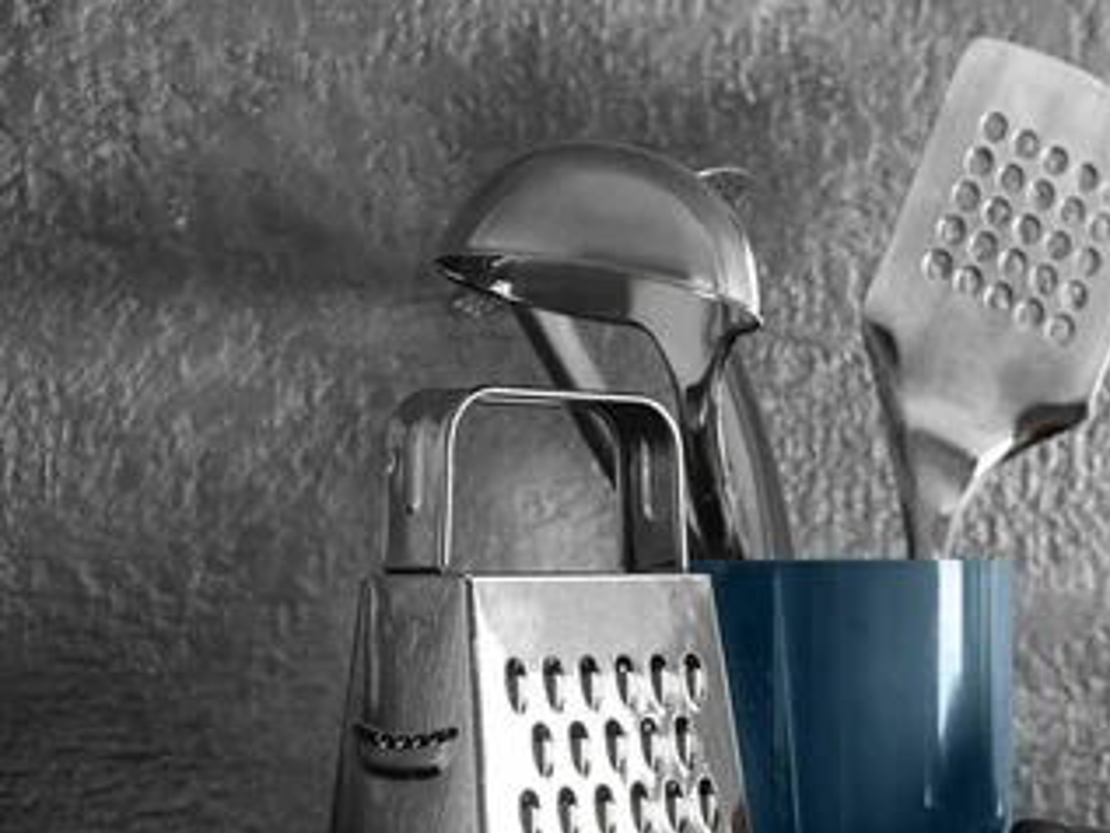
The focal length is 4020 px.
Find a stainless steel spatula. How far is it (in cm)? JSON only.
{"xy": [1010, 271], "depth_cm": 124.3}
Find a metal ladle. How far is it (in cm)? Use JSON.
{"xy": [649, 288], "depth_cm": 118.9}
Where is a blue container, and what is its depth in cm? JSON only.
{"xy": [873, 750], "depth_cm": 120.2}
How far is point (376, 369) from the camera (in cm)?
126.8
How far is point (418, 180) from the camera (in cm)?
127.2
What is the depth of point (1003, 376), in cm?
124.2
